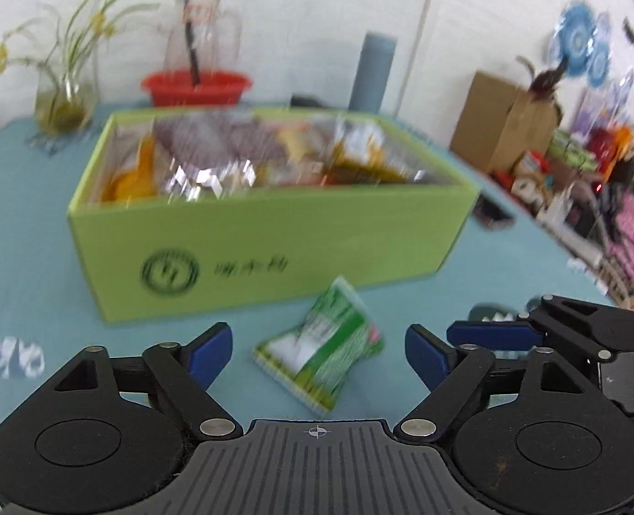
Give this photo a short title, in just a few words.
Gripper reaching across a cluttered table
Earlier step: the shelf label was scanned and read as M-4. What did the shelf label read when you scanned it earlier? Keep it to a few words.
It read M-4
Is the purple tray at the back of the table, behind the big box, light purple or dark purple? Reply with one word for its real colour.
Red
How far is the cardboard box at (503, 121) from the lime green box at (268, 235)? Round it.
Somewhere around 0.77m.
Checking: how far is the lime green box at (268, 235) from my camera right now? Round it.
0.20m.
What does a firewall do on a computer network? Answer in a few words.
Blocks unwanted network traffic
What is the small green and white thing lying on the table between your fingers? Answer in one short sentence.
It is a small sealed packet that looks like a wrapped snack.
